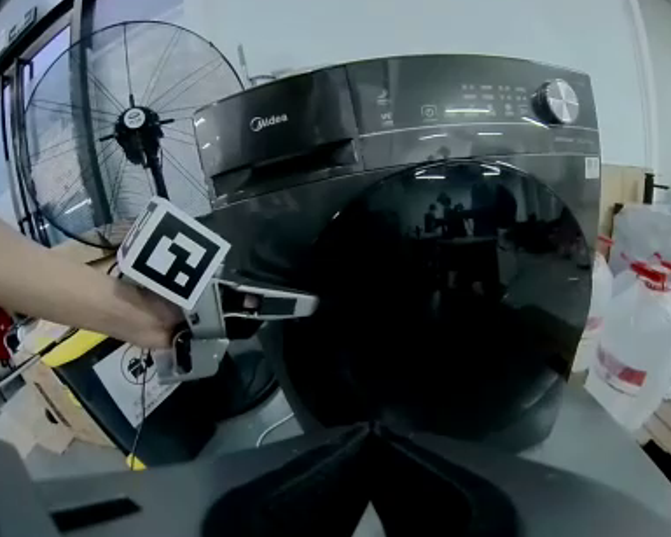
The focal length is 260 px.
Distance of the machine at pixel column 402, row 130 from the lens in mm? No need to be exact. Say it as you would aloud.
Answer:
two hundred ninety-four millimetres
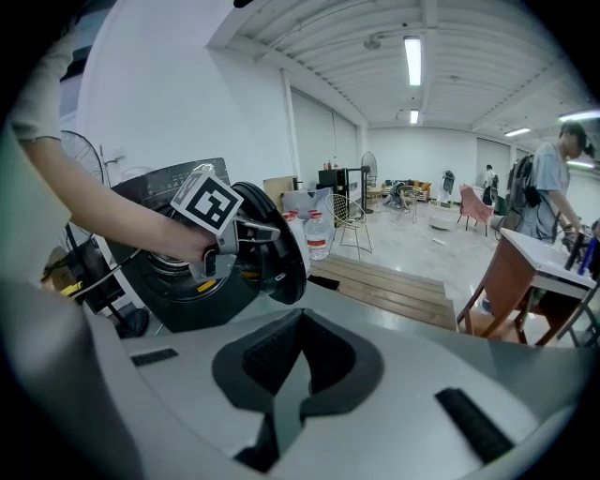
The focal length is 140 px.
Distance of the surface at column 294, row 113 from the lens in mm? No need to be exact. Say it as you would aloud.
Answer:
one thousand nine hundred thirty-three millimetres
